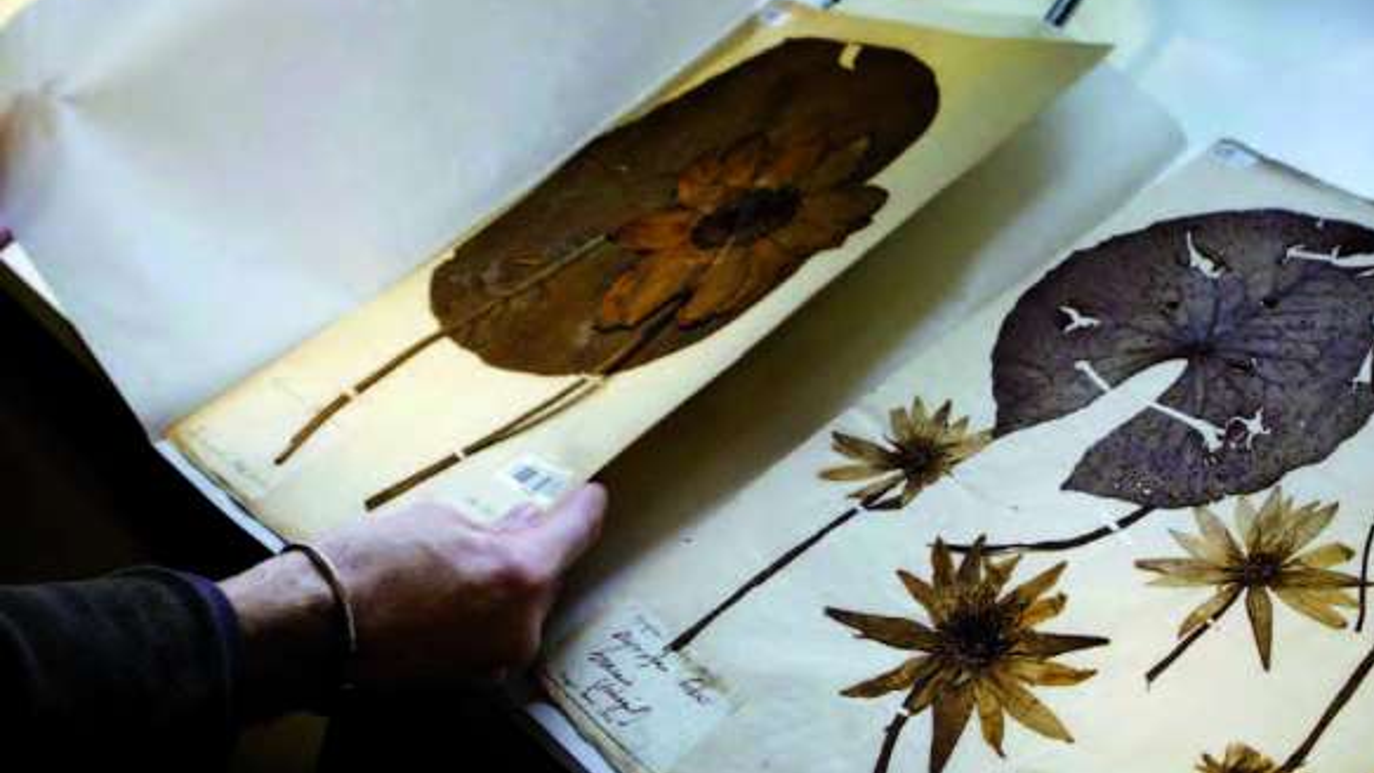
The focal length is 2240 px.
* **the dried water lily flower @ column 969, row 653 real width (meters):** 0.111
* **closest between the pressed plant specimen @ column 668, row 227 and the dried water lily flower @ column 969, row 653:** dried water lily flower
